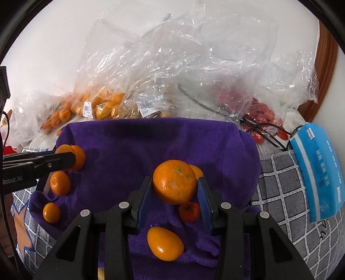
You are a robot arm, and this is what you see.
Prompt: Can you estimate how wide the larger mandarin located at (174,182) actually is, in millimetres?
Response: I'd put it at 37 millimetres.

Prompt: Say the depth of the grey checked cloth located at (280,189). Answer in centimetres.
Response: Maybe 14 centimetres.

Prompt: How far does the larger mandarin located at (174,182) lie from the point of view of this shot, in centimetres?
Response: 10 centimetres, roughly.

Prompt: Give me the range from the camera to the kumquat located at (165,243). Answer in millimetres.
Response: Roughly 101 millimetres from the viewpoint.

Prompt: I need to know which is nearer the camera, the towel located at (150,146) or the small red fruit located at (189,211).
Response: Looks like the small red fruit.

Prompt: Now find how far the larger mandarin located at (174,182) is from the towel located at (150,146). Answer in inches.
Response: Straight line: 4 inches.

